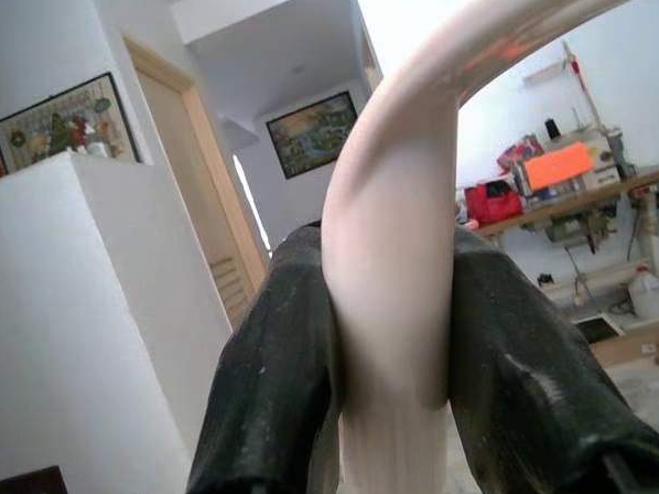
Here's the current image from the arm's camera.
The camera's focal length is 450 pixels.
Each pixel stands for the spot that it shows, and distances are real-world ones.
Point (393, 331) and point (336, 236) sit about 17 millimeters from each other.
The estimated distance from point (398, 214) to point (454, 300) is 18 millimeters.
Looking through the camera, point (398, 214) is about 63 millimeters away.
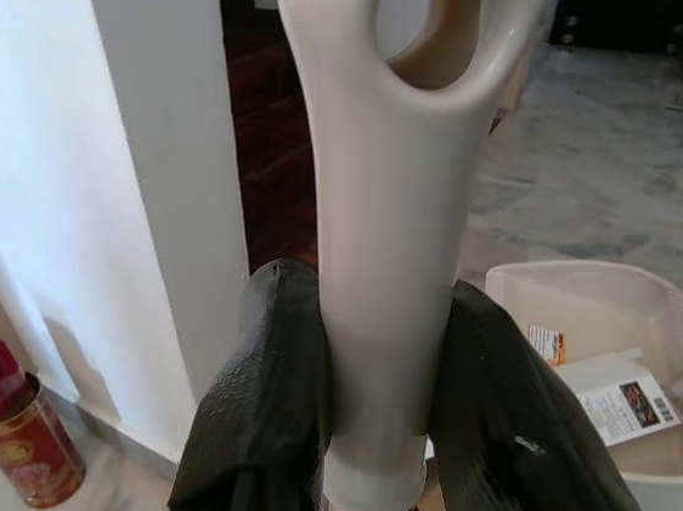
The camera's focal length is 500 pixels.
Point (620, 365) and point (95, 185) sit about 628 millimeters from each other.
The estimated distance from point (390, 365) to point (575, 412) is 26 millimeters.
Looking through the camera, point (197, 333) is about 654 millimeters away.
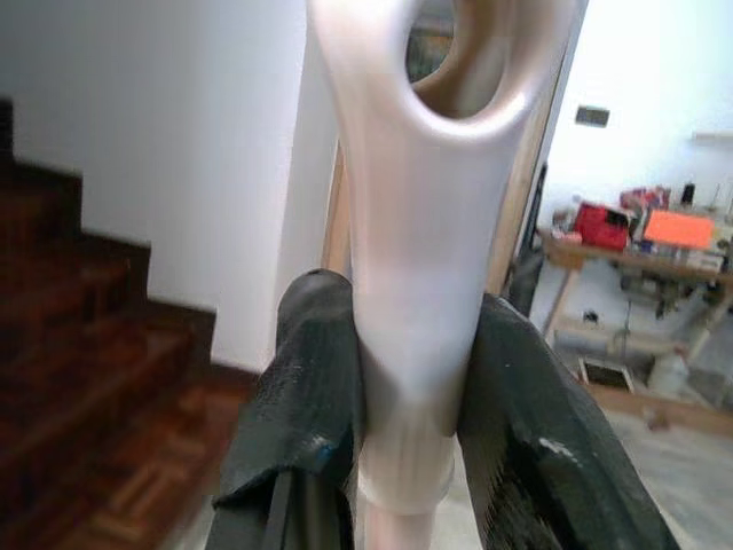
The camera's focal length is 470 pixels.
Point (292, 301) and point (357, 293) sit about 21 millimeters from each other.
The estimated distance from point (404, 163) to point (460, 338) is 29 millimeters.
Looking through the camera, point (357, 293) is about 71 millimeters away.
